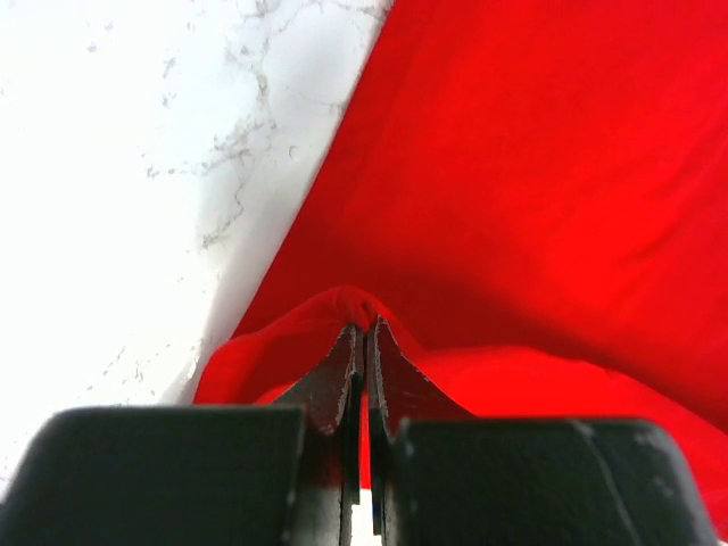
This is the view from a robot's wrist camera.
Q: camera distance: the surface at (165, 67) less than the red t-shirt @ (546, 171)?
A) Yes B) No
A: A
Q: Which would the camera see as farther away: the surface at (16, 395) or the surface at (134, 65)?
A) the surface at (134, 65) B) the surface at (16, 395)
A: B
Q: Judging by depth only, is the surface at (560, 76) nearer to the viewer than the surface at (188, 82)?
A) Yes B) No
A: B
